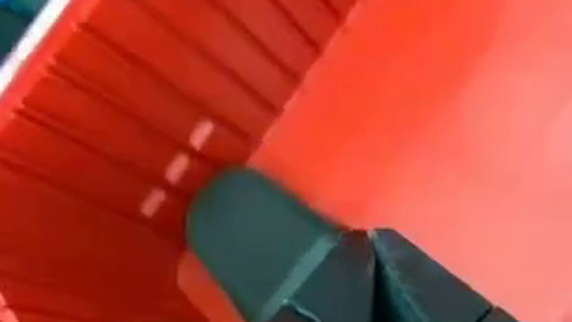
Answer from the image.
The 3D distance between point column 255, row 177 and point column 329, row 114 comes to 0.083 meters.
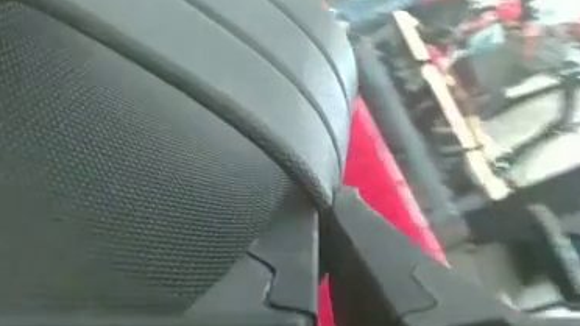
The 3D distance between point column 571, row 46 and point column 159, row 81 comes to 3.974 meters.
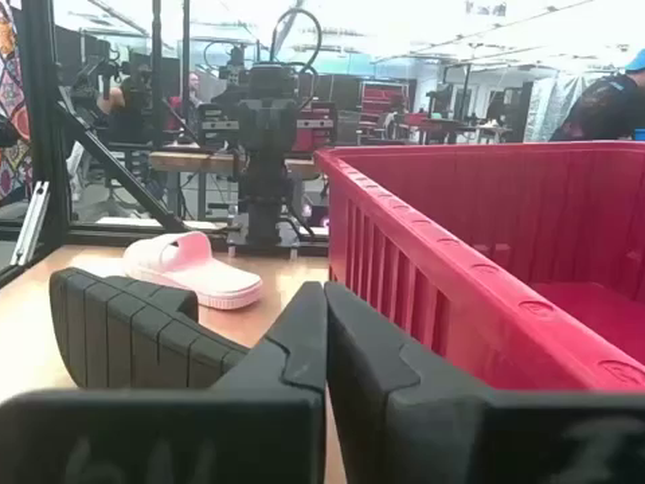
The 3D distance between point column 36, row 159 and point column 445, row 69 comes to 5.183 meters.
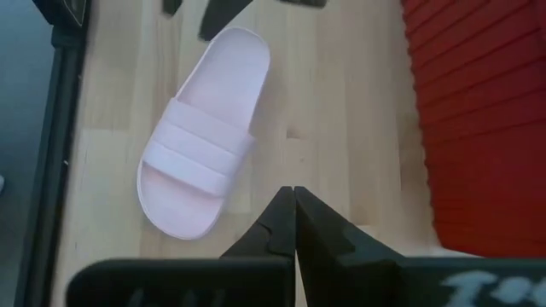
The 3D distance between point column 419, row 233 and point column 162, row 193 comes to 0.371 meters.
